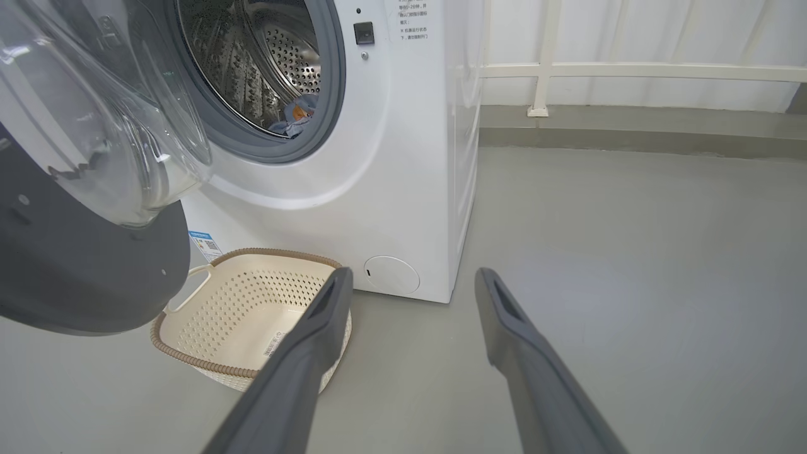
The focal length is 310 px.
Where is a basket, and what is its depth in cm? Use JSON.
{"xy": [225, 328], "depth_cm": 57.3}
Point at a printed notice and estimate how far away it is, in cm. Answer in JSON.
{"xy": [413, 19], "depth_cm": 30.0}
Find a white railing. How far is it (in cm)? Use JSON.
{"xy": [545, 70], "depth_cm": 100.7}
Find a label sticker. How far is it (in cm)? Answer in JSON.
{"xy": [203, 240], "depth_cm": 65.7}
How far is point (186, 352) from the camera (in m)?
0.49
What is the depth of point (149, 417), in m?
0.48
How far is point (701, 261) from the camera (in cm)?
61.0
